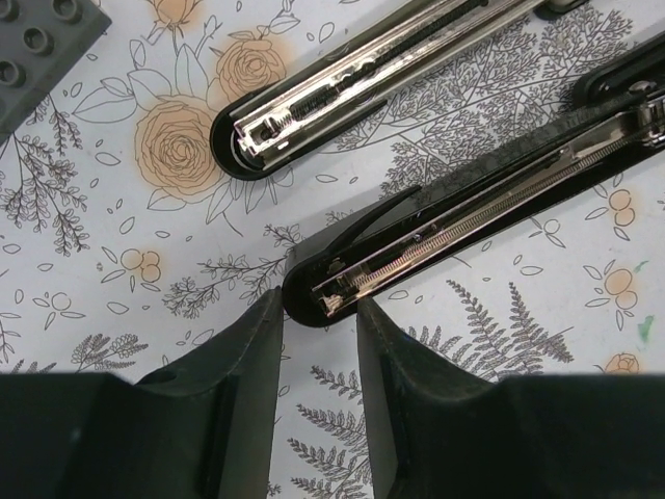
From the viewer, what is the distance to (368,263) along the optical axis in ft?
0.46

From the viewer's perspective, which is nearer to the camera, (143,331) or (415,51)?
(415,51)

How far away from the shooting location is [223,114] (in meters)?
0.14

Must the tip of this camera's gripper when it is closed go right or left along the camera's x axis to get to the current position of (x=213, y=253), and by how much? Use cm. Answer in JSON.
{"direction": "left", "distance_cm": 4.5}

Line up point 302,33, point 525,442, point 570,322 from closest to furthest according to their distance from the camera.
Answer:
point 525,442, point 302,33, point 570,322

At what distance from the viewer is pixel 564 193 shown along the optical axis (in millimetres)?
144

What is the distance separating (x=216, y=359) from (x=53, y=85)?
0.14m

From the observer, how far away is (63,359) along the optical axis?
0.18m

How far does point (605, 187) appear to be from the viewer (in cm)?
17.3

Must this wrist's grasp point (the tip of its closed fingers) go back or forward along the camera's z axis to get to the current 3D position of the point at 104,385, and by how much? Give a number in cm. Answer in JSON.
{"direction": "back", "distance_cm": 11.6}

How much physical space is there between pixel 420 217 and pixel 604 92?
88 millimetres

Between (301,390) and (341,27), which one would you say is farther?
(301,390)

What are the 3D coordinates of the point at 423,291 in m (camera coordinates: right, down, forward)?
(0.043, 0.017, 0.178)

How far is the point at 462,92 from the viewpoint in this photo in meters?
0.16

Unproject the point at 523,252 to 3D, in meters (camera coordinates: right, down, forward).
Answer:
(0.087, -0.001, 0.177)

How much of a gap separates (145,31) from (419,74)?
0.349 ft

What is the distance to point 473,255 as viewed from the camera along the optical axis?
0.578ft

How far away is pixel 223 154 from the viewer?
0.14m

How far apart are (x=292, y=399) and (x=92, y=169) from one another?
0.439 feet

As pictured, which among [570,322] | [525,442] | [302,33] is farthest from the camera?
[570,322]

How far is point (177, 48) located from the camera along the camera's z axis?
0.518ft

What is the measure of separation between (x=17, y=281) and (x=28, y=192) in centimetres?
3.8

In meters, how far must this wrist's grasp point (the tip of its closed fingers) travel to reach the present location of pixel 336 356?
0.04

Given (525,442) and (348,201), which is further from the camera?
(348,201)

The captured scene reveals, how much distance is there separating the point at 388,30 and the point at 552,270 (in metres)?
0.12

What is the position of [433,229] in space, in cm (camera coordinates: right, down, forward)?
(3.8, -0.8, 14.1)

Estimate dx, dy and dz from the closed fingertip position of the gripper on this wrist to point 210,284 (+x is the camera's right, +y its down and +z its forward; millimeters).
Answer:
(-47, -5, 25)
